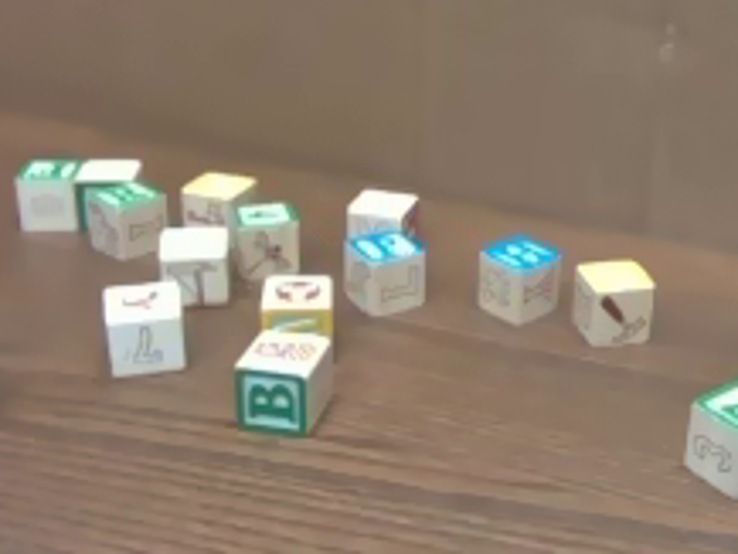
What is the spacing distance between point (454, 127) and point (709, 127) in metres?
0.159

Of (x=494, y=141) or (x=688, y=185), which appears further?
(x=494, y=141)

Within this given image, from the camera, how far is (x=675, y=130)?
0.608 meters

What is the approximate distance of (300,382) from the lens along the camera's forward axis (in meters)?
0.445

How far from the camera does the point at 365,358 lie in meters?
0.513

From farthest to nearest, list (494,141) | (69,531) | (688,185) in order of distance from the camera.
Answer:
1. (494,141)
2. (688,185)
3. (69,531)

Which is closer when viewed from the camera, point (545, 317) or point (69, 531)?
point (69, 531)

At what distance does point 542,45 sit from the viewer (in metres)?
0.628

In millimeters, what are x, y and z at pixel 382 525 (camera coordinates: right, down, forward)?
(7, 89, 404)

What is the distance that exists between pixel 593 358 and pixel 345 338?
11.7 cm

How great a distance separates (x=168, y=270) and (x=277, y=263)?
57 mm

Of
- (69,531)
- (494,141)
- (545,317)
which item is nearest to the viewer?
(69,531)

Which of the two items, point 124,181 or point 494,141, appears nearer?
point 124,181

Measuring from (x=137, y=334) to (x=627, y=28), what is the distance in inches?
12.15

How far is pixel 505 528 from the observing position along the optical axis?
1.313 ft

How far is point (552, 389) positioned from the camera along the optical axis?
484 mm

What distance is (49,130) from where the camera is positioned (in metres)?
0.796

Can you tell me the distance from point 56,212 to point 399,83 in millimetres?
210

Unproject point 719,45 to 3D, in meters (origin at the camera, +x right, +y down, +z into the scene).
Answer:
(0.190, -0.126, 0.576)

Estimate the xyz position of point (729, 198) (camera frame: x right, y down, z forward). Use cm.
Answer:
(20.6, -4.5, 60.7)

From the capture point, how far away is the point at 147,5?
2.514ft

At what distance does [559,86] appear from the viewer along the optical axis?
634 mm

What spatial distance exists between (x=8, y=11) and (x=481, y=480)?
57.3 centimetres
